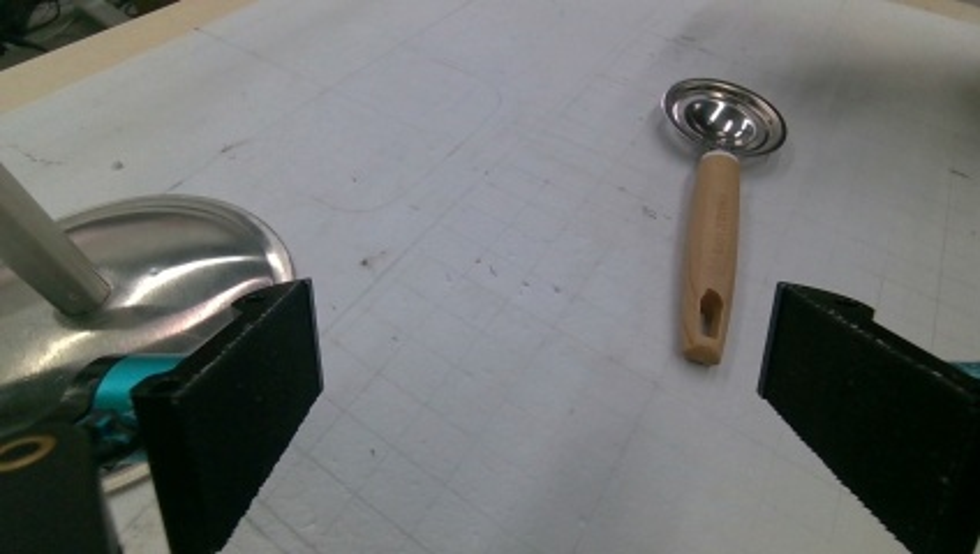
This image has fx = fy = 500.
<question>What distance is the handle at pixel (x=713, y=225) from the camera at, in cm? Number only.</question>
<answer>23.5</answer>
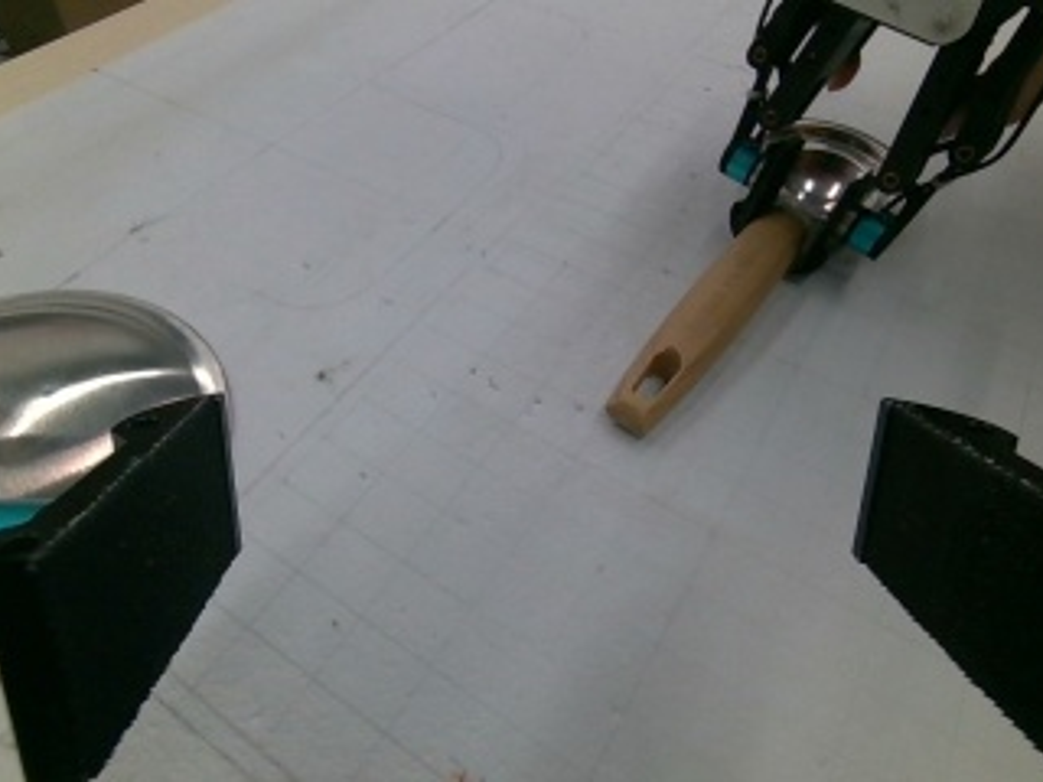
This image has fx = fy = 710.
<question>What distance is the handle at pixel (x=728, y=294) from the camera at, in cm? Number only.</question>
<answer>24.9</answer>
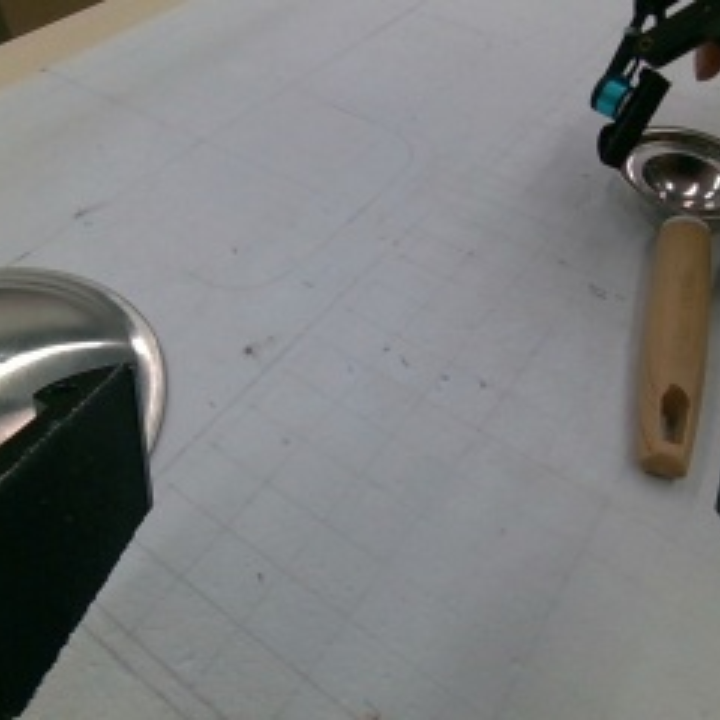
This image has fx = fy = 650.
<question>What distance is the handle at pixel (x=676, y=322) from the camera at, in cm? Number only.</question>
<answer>24.2</answer>
